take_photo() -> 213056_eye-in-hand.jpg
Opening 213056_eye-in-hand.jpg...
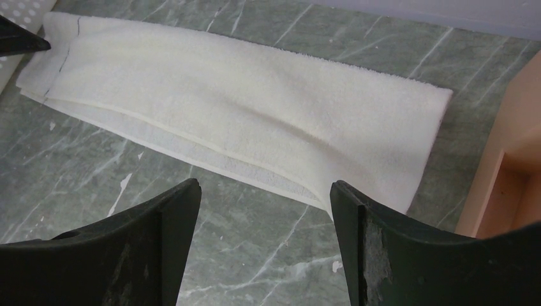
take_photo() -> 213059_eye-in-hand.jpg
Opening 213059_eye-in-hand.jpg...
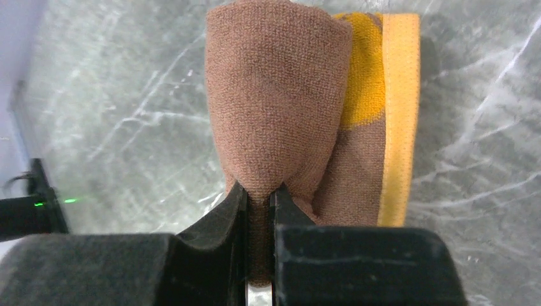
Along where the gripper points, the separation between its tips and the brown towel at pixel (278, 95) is 1.5 centimetres.
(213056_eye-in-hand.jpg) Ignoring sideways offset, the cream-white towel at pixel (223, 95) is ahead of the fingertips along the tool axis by 17.4 centimetres.
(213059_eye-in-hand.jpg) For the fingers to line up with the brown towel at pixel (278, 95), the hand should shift 0.7 centimetres to the right.
